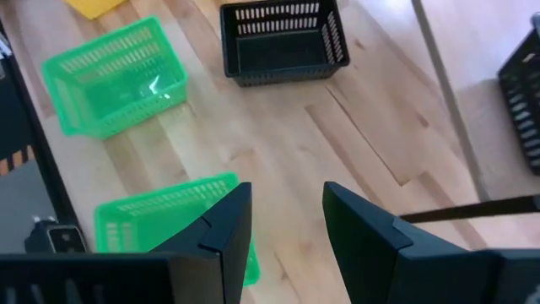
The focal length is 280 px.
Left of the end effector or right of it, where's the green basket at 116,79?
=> From the hand's current position, the green basket at 116,79 is to the left.
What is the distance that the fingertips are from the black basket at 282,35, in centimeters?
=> From the fingertips, the distance to the black basket at 282,35 comes to 36.0 centimeters.
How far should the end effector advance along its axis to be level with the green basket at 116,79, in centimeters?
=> The gripper's remaining advance to be level with the green basket at 116,79 is 30.8 centimeters.
